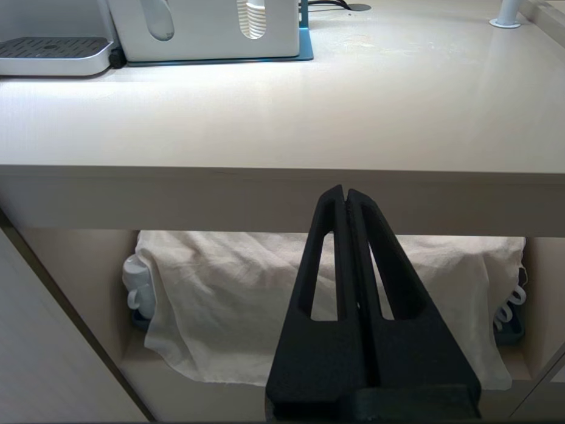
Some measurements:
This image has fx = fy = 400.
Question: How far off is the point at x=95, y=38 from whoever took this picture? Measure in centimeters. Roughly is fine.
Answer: Its depth is about 67 cm.

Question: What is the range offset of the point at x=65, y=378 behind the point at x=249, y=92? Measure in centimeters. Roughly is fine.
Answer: Something like 26 cm.

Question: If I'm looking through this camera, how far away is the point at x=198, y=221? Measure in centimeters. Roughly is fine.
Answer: Close to 49 cm.

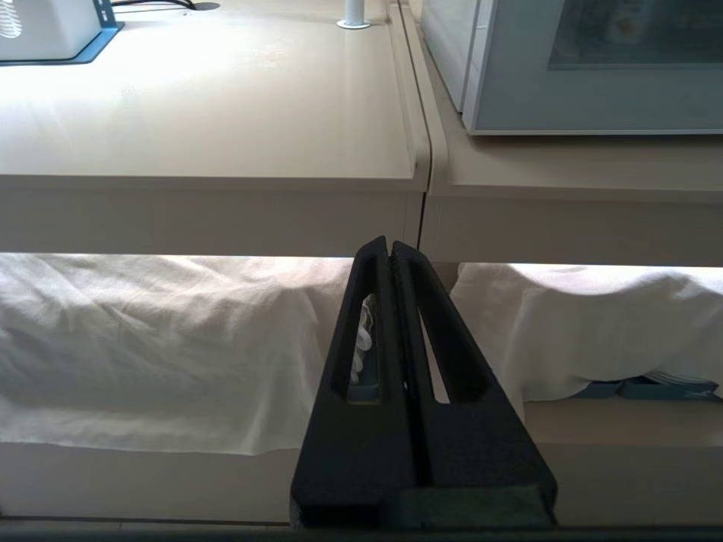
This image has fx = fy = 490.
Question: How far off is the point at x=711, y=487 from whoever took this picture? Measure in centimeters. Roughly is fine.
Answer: Its depth is about 90 cm.

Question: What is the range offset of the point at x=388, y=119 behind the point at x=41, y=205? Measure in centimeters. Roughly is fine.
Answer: Something like 8 cm.

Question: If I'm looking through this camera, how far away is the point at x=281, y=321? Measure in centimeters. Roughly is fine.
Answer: Close to 76 cm.

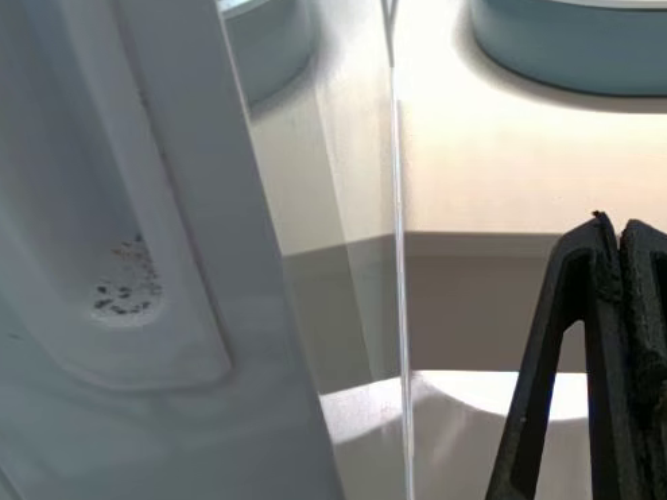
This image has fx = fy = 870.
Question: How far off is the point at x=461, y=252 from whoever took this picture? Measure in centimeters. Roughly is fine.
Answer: Its depth is about 40 cm.

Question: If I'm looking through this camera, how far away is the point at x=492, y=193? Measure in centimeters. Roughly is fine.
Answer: Close to 42 cm.

